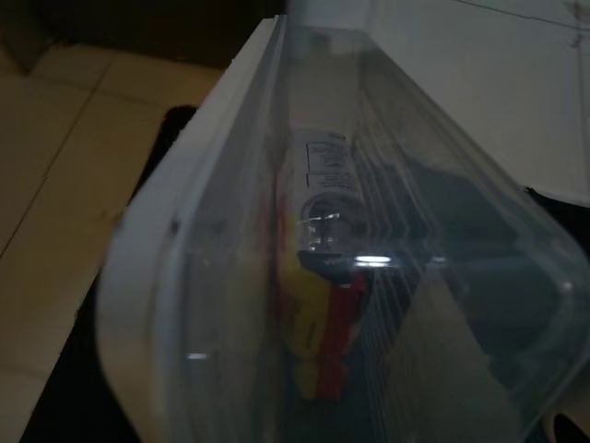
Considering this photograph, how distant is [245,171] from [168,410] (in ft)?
0.31

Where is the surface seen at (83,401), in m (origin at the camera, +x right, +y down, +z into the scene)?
(-0.330, 0.279, 0.558)

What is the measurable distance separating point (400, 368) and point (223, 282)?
0.232 ft

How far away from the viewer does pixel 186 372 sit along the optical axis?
2.96 inches

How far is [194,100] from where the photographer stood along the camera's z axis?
82.9 cm

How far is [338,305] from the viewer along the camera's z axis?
10.2 centimetres

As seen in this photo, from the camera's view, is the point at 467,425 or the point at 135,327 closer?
the point at 135,327

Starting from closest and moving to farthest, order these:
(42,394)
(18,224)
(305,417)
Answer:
(305,417), (42,394), (18,224)

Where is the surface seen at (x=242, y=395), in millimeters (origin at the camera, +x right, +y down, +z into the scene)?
(-18, 57, 118)

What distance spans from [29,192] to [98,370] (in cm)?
39.1

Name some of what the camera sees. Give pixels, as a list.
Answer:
- bottle (324, 198)

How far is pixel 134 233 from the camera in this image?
65mm

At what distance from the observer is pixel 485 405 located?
129mm

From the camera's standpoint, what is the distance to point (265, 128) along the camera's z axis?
0.580 ft

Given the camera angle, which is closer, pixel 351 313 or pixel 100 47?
pixel 351 313

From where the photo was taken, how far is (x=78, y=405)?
0.56 meters

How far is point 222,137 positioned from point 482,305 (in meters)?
0.08

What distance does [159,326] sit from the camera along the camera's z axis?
62 millimetres
